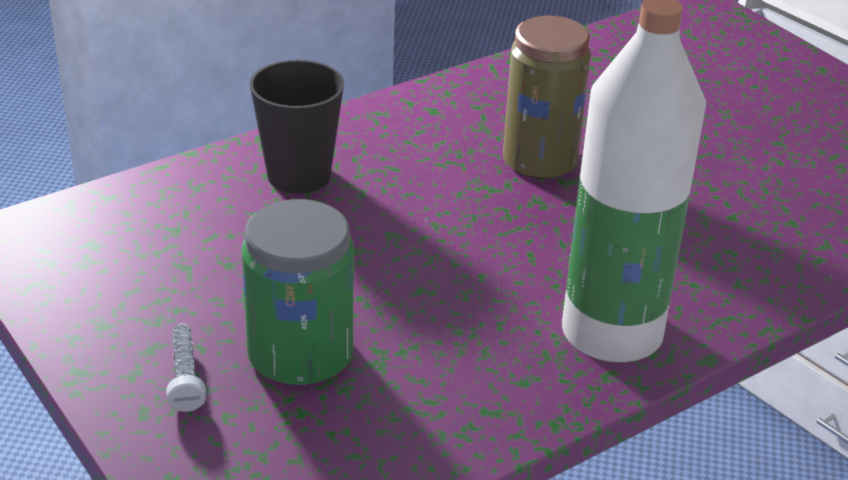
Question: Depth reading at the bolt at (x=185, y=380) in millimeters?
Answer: ~1088 millimeters

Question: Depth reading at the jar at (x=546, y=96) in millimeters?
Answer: ~1321 millimeters

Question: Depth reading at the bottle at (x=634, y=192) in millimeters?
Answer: ~1065 millimeters

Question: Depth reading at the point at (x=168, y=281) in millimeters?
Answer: ~1234 millimeters

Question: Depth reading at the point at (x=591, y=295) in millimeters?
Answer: ~1139 millimeters

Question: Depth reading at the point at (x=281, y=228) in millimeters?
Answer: ~1083 millimeters

